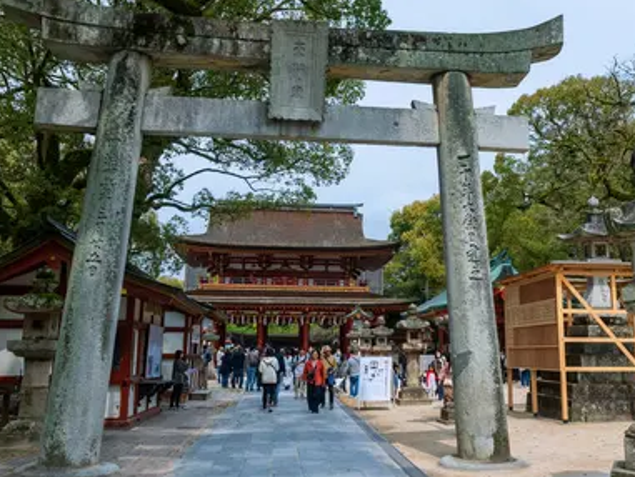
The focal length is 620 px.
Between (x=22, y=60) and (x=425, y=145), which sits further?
(x=22, y=60)

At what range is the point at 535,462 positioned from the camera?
8.23 m

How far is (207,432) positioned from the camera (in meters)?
12.1

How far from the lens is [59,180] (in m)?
15.4

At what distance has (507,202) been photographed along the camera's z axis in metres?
26.7

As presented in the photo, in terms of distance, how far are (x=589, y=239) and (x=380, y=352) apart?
7.64 meters

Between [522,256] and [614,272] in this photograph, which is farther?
[522,256]

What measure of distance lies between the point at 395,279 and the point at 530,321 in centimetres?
3162

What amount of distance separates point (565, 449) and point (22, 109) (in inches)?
499

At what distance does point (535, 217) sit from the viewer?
2450cm

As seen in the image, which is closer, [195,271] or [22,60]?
[22,60]

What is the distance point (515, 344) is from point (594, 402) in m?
2.64

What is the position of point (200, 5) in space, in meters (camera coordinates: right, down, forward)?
(-2.29, -4.62, 12.50)

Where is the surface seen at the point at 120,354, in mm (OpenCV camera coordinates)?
(-3941, 2334, 13135)

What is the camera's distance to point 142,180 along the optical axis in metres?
16.2

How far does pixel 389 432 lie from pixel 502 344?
752 inches

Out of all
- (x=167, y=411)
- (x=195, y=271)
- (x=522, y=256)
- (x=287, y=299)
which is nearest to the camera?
(x=167, y=411)

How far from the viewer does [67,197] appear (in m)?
15.1

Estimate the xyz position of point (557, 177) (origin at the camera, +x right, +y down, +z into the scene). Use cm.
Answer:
(967, -245, 2421)

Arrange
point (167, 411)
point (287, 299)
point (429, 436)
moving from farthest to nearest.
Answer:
point (287, 299) > point (167, 411) > point (429, 436)

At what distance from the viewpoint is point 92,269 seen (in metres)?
8.20

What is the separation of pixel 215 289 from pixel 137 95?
23528 millimetres

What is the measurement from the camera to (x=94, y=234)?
8312 mm
